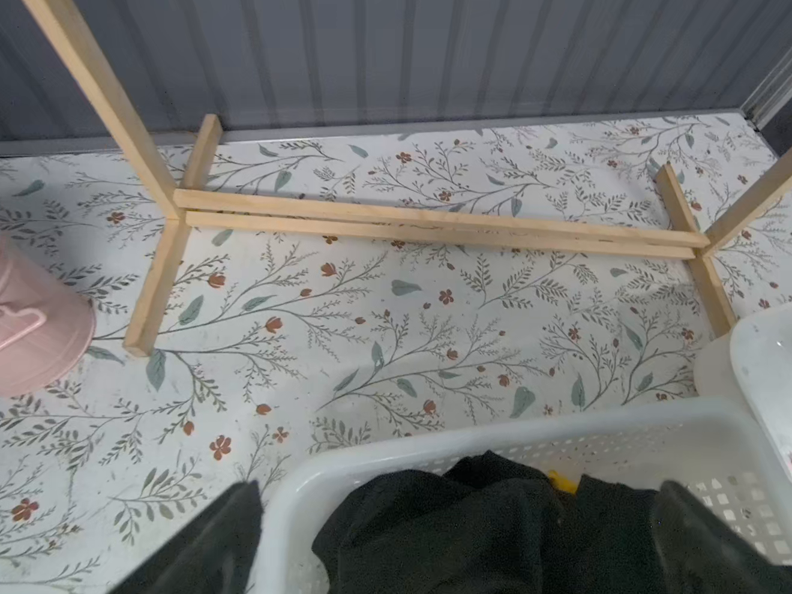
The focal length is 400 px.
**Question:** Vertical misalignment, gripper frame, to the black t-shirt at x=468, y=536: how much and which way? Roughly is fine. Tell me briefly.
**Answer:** 11 cm down in the wrist view.

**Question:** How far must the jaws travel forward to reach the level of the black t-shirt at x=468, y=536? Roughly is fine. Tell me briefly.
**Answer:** 6 cm from the fingertips.

